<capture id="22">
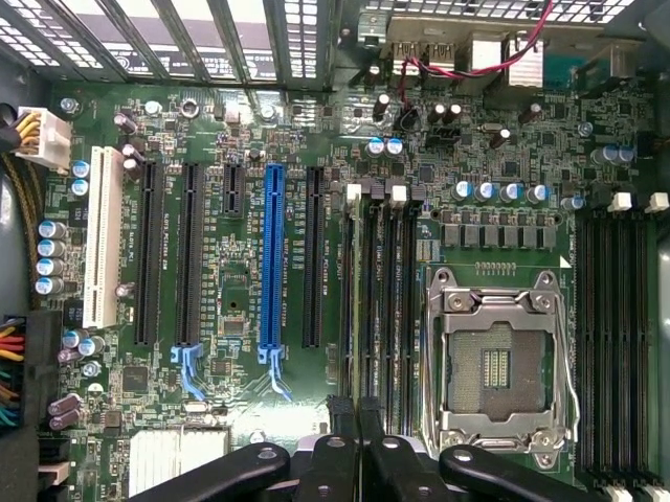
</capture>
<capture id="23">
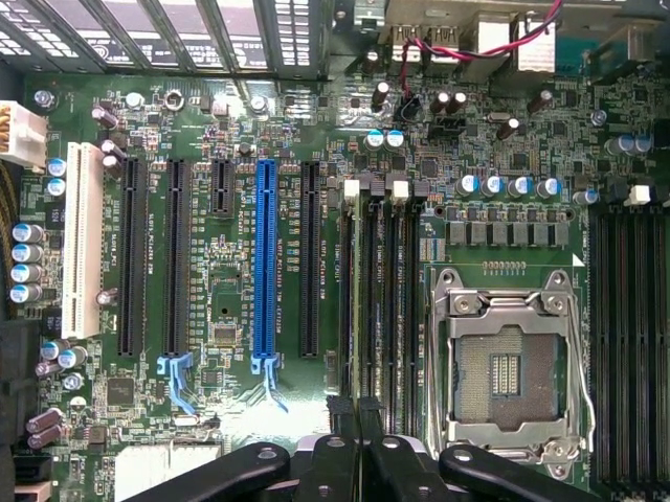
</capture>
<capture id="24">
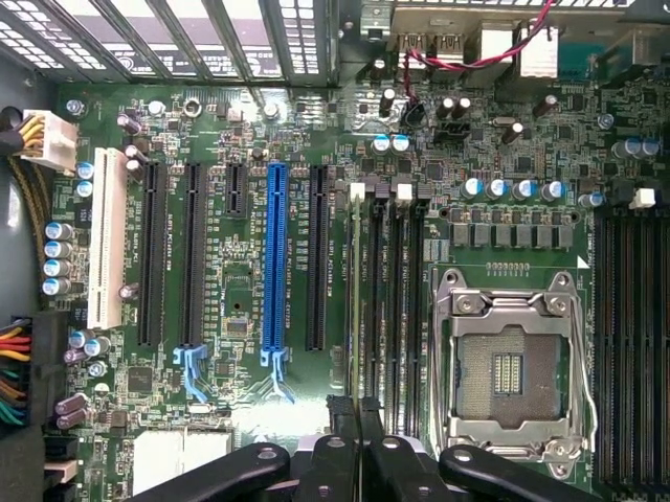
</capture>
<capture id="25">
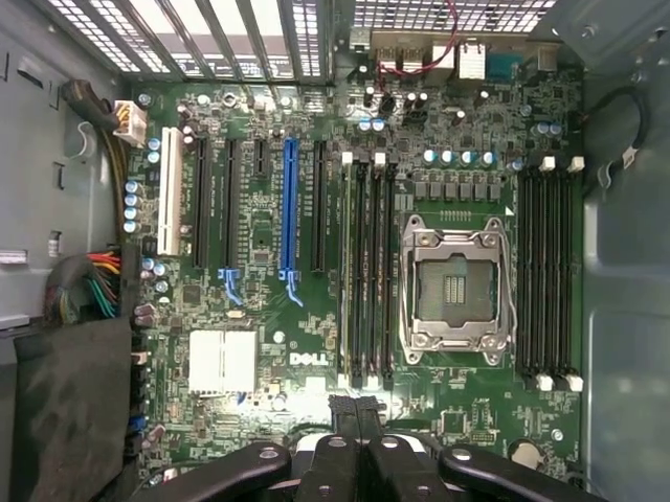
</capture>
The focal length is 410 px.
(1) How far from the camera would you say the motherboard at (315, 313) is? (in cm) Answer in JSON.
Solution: {"answer_cm": 29.0}
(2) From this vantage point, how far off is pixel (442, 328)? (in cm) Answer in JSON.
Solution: {"answer_cm": 28.5}
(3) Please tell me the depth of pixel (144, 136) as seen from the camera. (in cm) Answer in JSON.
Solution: {"answer_cm": 29.2}
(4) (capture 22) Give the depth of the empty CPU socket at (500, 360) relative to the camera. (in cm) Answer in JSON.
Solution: {"answer_cm": 21.4}
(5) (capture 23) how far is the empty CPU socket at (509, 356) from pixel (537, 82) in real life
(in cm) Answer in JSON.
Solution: {"answer_cm": 13.1}
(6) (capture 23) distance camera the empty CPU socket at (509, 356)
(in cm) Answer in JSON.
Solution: {"answer_cm": 20.1}
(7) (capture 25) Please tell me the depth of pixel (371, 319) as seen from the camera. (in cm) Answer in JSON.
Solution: {"answer_cm": 28.8}
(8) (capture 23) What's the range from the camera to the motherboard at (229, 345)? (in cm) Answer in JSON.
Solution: {"answer_cm": 19.6}
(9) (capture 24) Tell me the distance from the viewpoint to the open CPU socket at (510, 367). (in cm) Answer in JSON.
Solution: {"answer_cm": 20.5}
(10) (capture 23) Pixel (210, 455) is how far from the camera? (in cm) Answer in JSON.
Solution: {"answer_cm": 18.8}
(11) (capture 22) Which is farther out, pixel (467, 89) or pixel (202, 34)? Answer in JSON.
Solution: {"answer": "pixel (467, 89)"}
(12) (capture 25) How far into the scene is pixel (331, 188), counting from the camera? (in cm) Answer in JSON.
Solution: {"answer_cm": 29.3}
